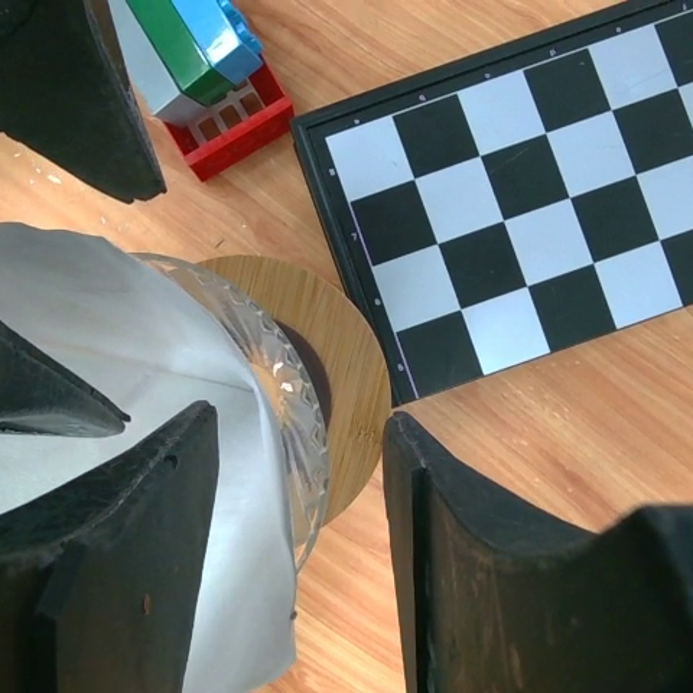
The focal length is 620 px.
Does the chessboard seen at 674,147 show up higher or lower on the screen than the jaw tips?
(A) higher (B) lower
(A) higher
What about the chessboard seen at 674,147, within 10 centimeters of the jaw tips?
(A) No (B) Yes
(A) No
